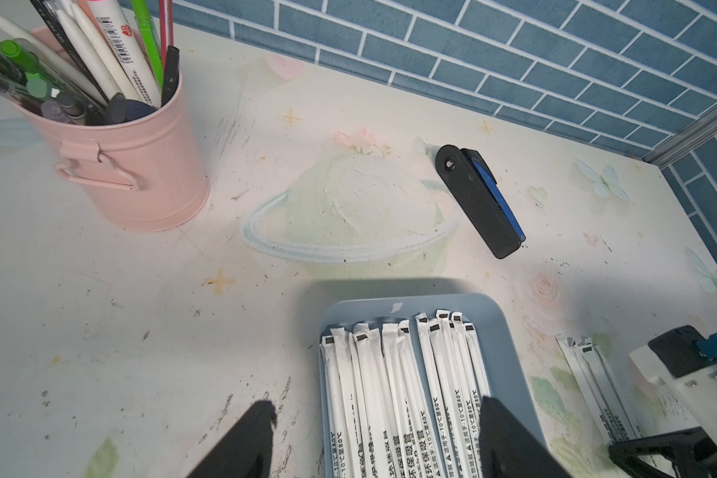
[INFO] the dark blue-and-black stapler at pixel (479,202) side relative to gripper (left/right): right
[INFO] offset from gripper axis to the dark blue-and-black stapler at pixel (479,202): 13.6 centimetres to the right and 4.9 centimetres down
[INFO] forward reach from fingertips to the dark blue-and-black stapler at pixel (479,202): 29.5 centimetres
